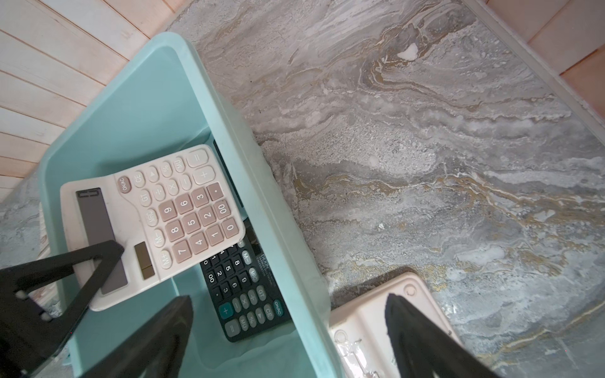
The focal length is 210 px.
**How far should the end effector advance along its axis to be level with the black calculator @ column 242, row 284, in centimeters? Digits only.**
12

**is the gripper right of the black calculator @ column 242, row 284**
yes

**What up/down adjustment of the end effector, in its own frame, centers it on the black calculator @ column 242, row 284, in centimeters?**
down by 13

